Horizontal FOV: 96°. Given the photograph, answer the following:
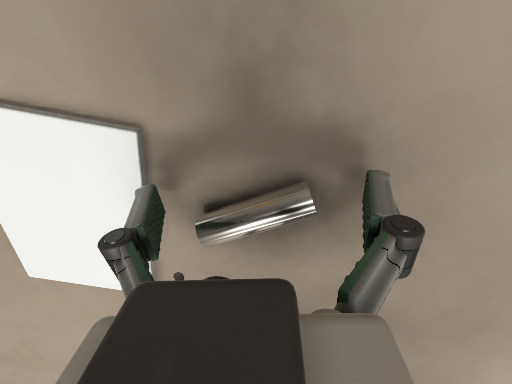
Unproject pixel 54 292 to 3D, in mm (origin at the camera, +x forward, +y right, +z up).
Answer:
(269, -236, -118)

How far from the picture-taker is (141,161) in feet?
0.545

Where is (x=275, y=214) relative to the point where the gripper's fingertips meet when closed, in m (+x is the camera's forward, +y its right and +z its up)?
(0.002, 0.012, -0.015)

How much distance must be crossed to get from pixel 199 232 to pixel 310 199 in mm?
86

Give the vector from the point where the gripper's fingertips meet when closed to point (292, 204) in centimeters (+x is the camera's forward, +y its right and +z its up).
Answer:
(-0.1, 2.3, -0.8)

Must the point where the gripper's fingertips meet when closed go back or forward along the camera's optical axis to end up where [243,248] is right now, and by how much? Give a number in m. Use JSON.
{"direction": "forward", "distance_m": 0.058}

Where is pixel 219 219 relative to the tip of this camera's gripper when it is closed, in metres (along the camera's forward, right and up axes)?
(0.014, -0.029, -0.020)

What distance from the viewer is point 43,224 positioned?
0.199 m

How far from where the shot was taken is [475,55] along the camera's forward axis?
12.9cm

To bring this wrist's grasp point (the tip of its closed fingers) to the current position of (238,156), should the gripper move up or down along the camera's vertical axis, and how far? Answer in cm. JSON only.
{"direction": "up", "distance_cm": 2.6}

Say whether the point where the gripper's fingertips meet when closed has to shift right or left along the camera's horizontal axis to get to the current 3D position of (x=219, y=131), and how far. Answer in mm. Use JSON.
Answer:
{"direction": "left", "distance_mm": 27}

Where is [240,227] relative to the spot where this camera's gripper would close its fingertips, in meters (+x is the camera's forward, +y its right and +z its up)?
(0.009, -0.013, -0.026)

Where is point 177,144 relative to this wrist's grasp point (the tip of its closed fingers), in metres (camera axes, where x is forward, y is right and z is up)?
(0.007, -0.058, 0.034)

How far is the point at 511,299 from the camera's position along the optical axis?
0.772ft

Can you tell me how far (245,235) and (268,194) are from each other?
3.5cm

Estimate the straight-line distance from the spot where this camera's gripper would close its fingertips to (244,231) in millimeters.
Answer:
32

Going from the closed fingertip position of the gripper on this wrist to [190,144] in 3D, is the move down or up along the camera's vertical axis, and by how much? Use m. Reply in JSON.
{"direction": "up", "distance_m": 0.034}

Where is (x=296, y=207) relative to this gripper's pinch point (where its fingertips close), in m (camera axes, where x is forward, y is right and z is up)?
(-0.002, 0.026, -0.010)

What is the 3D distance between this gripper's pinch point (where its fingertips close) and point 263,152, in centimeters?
3.0

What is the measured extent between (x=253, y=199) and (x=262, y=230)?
0.078 ft
